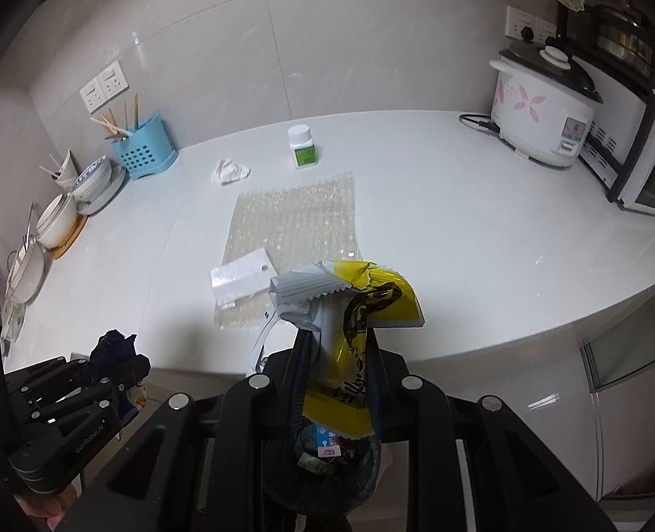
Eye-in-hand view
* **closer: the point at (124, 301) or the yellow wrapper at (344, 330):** the yellow wrapper at (344, 330)
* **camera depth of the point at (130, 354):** 14.8 cm
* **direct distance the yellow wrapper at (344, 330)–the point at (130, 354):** 16.3 cm
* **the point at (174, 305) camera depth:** 30.9 cm
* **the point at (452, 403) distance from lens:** 6.8 cm
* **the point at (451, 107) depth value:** 51.5 cm
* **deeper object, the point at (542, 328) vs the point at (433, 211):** the point at (433, 211)
